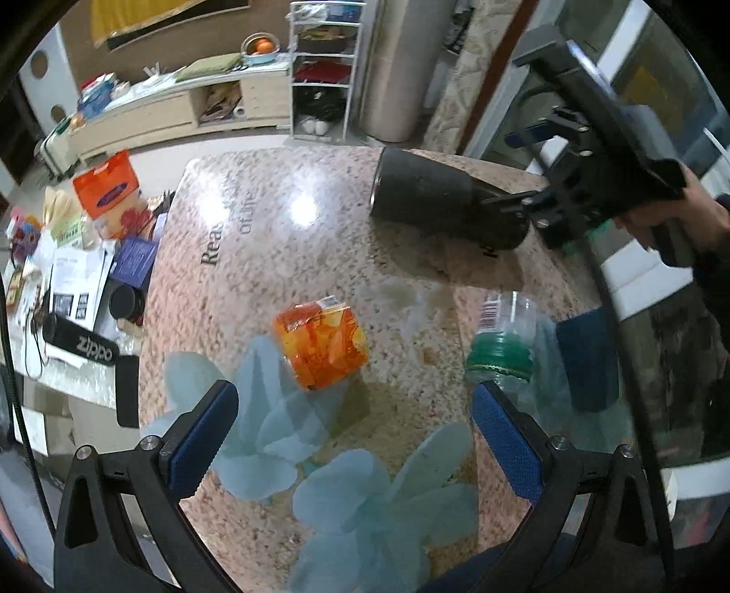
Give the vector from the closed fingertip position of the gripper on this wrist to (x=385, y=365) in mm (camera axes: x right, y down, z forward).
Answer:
(24, 19, 116)

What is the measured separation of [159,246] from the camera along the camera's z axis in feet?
0.840

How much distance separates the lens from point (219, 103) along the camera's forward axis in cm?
118.7

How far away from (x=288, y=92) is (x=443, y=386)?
148.2 cm

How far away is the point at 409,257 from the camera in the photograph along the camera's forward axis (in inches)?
11.39

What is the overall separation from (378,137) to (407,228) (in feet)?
4.524

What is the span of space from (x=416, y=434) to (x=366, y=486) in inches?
2.56

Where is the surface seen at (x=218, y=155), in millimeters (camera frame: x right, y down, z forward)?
(-194, -207, 312)

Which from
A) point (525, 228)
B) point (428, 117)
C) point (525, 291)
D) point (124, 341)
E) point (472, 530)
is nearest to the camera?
point (472, 530)

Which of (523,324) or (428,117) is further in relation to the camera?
(428,117)

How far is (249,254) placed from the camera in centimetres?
26.7

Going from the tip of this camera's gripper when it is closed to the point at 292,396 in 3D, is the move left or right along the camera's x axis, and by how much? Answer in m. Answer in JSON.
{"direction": "left", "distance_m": 0.057}

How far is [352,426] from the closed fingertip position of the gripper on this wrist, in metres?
0.116

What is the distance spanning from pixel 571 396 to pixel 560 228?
23.8 centimetres

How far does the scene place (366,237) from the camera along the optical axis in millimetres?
290

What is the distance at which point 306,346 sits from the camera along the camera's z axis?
18.0 cm

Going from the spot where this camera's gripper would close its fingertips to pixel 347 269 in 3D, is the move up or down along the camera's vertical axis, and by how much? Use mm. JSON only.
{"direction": "up", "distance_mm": 69}

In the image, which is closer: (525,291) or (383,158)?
(383,158)

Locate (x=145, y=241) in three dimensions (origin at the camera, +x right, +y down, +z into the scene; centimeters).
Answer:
(-50.9, -15.2, 51.5)

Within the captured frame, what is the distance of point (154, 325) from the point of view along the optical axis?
0.227m

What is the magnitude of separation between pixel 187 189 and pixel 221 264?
13.7 cm

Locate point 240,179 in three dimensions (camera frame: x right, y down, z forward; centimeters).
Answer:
(-14.6, -15.5, 30.0)

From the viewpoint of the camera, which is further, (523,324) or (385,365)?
(385,365)

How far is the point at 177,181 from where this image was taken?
1.135m

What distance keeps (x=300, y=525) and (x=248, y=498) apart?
51mm

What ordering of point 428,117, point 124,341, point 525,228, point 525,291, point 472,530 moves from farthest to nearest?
1. point 428,117
2. point 124,341
3. point 525,291
4. point 525,228
5. point 472,530

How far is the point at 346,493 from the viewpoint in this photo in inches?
7.94
